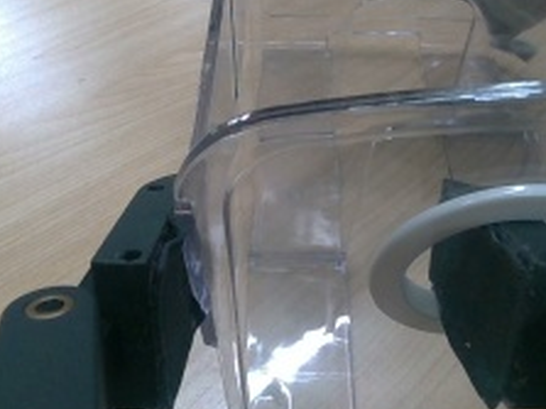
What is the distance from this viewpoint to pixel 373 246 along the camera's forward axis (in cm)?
9.9

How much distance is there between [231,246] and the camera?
9.8 cm

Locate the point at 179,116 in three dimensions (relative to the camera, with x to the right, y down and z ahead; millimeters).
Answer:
(-49, -47, 286)

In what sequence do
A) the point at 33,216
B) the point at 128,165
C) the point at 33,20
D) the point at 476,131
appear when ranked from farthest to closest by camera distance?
the point at 33,20 > the point at 128,165 > the point at 33,216 > the point at 476,131

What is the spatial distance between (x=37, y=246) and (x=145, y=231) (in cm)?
16.5

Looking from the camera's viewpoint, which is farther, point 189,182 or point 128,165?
point 128,165

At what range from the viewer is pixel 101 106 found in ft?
0.950

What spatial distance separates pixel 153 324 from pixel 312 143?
37mm

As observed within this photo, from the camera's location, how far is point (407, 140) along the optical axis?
0.084 m

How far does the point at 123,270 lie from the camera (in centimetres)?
7.7

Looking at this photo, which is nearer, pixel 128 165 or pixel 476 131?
pixel 476 131

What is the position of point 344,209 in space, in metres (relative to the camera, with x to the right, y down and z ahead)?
(0.013, 0.001, 0.094)

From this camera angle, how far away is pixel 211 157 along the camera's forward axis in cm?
8.7

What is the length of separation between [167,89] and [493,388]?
253 millimetres

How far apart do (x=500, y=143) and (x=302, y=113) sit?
3.2 cm

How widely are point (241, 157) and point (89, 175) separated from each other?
189 mm

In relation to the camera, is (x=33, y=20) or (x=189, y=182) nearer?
(x=189, y=182)

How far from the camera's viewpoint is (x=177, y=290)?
0.292 ft

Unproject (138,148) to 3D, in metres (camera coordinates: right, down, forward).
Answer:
(-0.067, -0.028, 0.270)

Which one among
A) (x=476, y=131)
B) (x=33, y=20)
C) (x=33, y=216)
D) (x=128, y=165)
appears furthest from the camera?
(x=33, y=20)

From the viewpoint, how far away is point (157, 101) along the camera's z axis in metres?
0.294

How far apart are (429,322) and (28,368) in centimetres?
8.0

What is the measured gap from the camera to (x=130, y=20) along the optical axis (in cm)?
34.5
